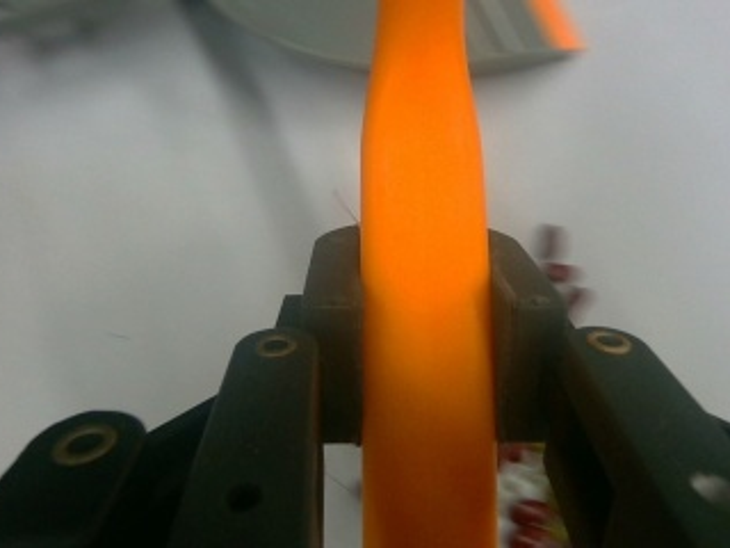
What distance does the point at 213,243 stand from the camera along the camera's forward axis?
0.200m

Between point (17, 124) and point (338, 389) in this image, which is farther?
point (17, 124)

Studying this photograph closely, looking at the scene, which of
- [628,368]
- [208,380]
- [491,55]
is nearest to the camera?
[628,368]

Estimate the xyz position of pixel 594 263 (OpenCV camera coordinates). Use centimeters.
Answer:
(9.3, -0.4, 19.8)

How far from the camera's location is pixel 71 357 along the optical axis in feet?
0.624

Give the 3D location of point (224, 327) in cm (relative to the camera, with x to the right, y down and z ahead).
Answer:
(-5.4, 2.1, 19.3)

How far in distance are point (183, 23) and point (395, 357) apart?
20.8 cm

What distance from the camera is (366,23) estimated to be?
0.717ft

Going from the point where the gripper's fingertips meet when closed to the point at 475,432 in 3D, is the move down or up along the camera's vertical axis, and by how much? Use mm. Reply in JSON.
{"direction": "down", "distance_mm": 19}

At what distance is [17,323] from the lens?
19.3 centimetres

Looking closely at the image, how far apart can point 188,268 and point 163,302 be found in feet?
0.053

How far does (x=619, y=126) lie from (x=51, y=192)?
241mm

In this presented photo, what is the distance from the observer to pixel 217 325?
19.3 centimetres

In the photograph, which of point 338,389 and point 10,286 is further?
point 10,286

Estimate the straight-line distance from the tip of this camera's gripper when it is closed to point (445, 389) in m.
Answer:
0.036

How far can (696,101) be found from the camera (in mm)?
214

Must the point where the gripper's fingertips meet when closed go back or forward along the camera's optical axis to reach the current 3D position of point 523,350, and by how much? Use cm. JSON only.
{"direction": "back", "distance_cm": 3.7}

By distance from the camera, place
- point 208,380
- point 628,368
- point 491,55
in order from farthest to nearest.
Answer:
point 491,55 > point 208,380 > point 628,368

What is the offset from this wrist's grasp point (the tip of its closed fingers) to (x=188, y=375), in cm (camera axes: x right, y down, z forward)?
(-7.8, 3.2, 7.7)

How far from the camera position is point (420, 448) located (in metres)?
0.078

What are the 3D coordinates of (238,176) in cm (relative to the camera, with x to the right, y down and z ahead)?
(-5.2, -4.0, 20.6)

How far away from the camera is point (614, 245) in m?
0.200

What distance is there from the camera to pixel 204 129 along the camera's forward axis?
0.692 feet

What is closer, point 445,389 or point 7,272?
point 445,389

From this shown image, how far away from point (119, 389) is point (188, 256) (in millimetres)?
56
